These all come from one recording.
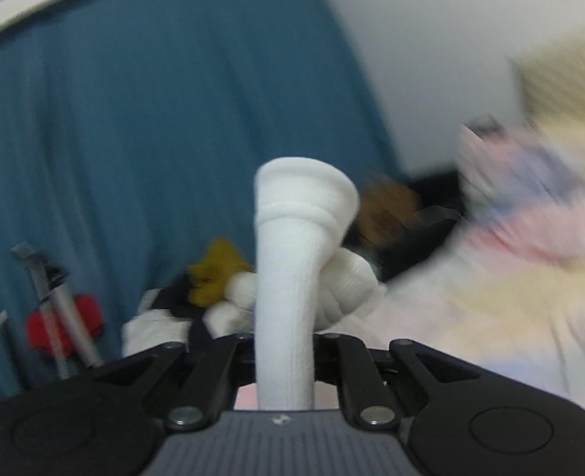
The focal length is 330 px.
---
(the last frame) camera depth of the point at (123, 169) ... 4.6 feet
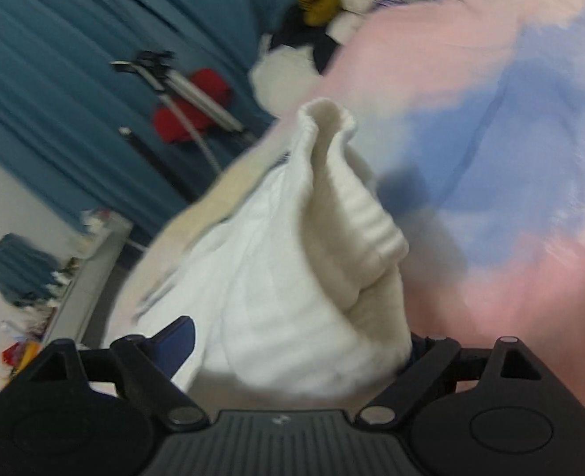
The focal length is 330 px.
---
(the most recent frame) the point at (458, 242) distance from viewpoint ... 0.6 feet
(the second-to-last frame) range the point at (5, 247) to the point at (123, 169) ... 2.5 feet
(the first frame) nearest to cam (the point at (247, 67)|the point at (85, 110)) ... the point at (85, 110)
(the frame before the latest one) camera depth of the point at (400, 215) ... 4.5 feet
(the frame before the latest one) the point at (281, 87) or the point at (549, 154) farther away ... the point at (281, 87)
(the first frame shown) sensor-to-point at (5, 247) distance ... 3.9 feet
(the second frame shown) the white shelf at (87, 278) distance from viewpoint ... 4.9 feet
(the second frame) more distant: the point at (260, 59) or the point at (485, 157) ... the point at (260, 59)
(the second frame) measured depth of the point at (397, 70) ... 1.0 feet
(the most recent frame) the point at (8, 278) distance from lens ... 4.5 feet
